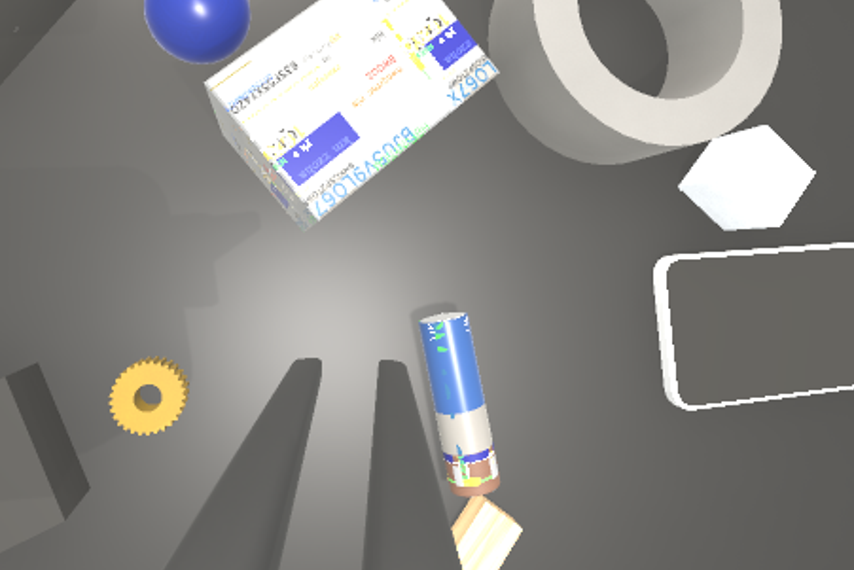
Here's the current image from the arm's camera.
is the gear on the gripper's right side
Answer yes or no.
no

camera view, up or down, to get the fingers pointed at the block near column 483, row 542
down

How far forward along the gripper's axis does the gear sit relative to the gripper's fingertips? A rough figure will do.
approx. 8 cm

How far would the fingers have to move in a straight line to touch the roll of tape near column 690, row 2? A rough figure will do.
approx. 25 cm

